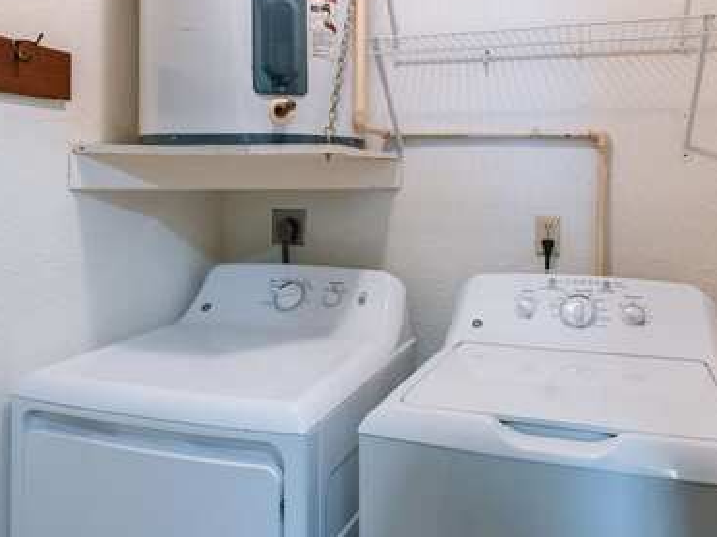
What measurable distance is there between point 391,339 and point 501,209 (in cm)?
53

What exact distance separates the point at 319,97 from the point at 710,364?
992 millimetres

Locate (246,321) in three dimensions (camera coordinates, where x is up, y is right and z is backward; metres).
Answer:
(-0.14, -0.31, -1.84)

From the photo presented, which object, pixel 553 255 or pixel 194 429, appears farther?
pixel 553 255

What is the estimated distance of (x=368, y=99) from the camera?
2.02 metres

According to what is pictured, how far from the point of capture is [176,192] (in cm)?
186

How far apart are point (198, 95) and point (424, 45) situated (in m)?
0.82

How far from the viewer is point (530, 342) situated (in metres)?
1.61

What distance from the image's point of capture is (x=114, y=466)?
125cm

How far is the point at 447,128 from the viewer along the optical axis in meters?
1.97

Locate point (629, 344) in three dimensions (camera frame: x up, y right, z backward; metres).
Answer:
(-0.16, 0.59, -1.56)

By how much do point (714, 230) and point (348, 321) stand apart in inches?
37.3

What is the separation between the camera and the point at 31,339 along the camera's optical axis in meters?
1.39

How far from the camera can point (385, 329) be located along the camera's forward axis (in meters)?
1.72

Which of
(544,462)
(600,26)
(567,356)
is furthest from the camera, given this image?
(600,26)

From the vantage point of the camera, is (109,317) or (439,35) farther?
(439,35)

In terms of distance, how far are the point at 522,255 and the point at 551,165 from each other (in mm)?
262

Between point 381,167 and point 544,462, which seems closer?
point 544,462

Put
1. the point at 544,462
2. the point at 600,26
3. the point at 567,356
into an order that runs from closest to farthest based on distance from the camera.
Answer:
the point at 544,462
the point at 567,356
the point at 600,26

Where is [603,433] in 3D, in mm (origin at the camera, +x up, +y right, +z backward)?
(-248, 370, -1087)

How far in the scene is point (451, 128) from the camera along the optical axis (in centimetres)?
197

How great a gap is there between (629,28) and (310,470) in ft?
4.61

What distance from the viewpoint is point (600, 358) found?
1505mm
